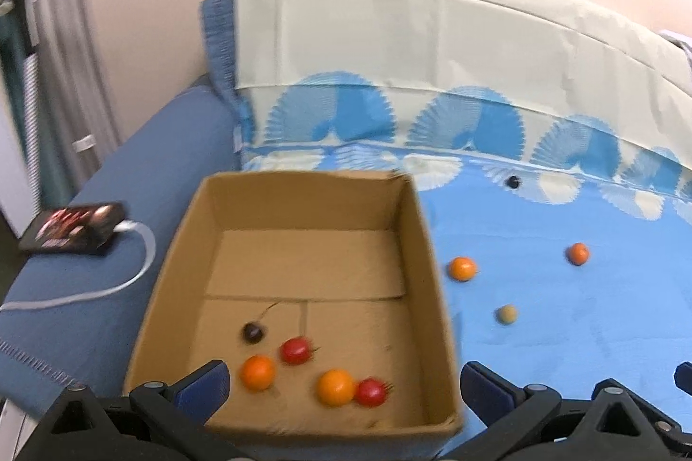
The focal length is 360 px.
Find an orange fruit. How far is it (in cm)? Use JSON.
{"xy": [337, 387], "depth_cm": 33.4}
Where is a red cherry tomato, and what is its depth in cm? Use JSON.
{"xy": [297, 350], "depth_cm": 37.2}
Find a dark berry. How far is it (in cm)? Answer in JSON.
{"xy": [252, 333], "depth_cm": 39.2}
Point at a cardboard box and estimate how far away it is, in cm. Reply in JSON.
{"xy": [332, 247], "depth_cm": 50.7}
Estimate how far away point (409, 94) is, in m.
0.64
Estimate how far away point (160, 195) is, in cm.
41.5
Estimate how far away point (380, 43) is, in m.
0.58
